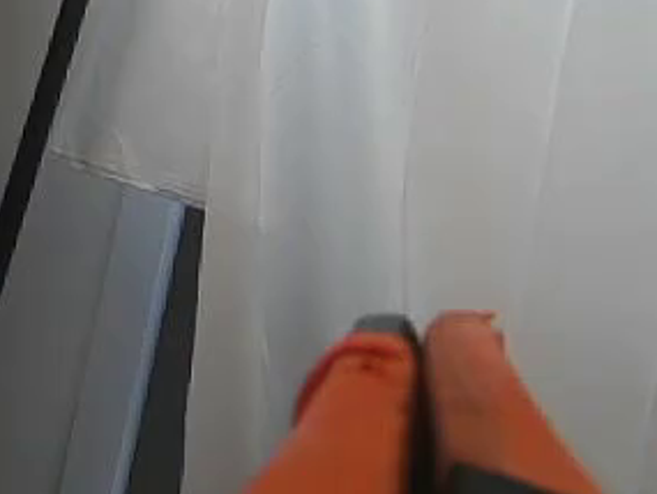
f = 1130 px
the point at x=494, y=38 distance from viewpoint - 31.9 inches
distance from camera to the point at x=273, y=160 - 34.6 inches
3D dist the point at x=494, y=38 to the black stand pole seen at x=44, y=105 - 13.4 inches
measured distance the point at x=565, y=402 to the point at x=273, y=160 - 11.1 inches
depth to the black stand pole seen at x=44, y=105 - 34.1 inches
